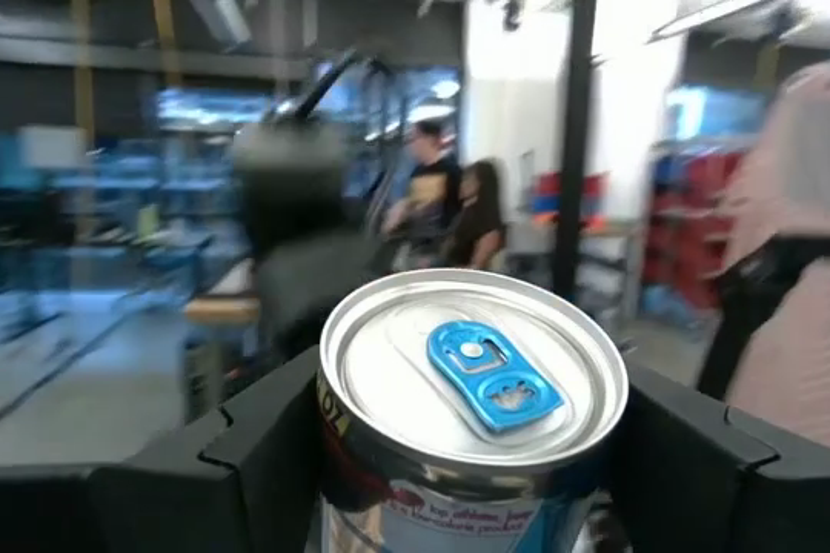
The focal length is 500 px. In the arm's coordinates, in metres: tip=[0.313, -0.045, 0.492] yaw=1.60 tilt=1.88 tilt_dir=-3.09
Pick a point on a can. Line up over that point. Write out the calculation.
Can: at (431, 484)
Going straight down, the gripper lands at: (456, 367)
Gap right in the picture ≈ -0.007 m
Gap up in the picture ≈ -0.033 m
Picture right, in the arm's axes = (cos(yaw), sin(yaw)) = (cos(1.60), sin(1.60)) = (-0.029, 1.000)
Picture up, in the arm's axes = (-sin(yaw), cos(yaw)) = (-1.000, -0.029)
Move = gap right · picture right + gap up · picture up = -0.007 · (-0.029, 1.000) + (-0.033) · (-1.000, -0.029) = (0.033, -0.006) m
New position = tip + move = (0.313, -0.045) + (0.033, -0.006) = (0.346, -0.051) m
Distance to move = √(0.033² + (-0.006)²) = 0.034 m
Already lined up (within 0.02 m)? 0.034 ≥ 0.02, so no
